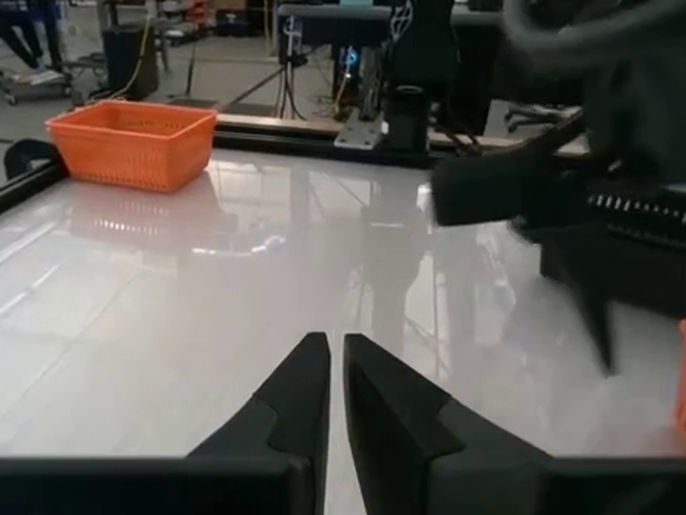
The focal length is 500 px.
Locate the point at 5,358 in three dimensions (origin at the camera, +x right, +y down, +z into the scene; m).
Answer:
(-0.230, 0.069, 0.315)

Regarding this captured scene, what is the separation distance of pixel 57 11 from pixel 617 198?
13.013 ft

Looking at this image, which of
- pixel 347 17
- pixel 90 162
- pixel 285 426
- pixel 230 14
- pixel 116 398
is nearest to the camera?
pixel 285 426

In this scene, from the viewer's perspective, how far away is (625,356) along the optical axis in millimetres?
383

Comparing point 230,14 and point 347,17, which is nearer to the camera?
point 347,17

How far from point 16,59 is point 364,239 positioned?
160.78 inches

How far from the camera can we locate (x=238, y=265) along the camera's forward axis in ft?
1.496

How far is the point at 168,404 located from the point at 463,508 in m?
0.279

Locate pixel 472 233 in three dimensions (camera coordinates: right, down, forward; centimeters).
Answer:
(14.0, -2.6, 56.4)

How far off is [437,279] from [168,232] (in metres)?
0.274

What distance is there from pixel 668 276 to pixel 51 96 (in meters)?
4.094

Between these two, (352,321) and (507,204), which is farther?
(352,321)

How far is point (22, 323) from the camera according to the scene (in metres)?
0.350

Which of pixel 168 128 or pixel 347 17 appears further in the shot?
pixel 347 17

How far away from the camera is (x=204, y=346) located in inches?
13.71

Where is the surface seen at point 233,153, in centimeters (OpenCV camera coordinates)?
(-17.0, -16.1, 76.1)

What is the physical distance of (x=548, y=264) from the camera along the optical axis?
0.472 metres

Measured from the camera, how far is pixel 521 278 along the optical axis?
48.0 cm

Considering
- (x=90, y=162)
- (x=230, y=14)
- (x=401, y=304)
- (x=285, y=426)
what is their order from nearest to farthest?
(x=285, y=426) < (x=401, y=304) < (x=90, y=162) < (x=230, y=14)

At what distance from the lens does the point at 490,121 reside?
1.114 meters

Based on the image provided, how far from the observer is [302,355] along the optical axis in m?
0.090

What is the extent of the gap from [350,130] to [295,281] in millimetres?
381

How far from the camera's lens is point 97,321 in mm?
362
